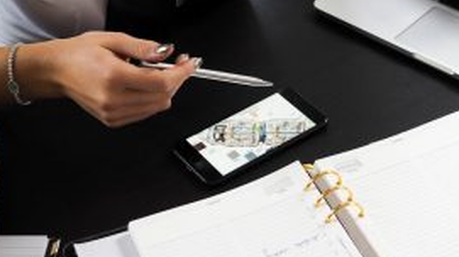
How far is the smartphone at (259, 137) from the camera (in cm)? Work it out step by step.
Opposite edges: (186, 169), (311, 106)
Actual size across the view ≈ 15.1 cm
Size in pixels = sqrt((311 - 186)^2 + (169 - 106)^2) = 140 px
Focal length ≈ 770 px
Distance from the camera = focal length * actual size / size in pixels = 770 * 15.1 / 140 = 83.0 cm
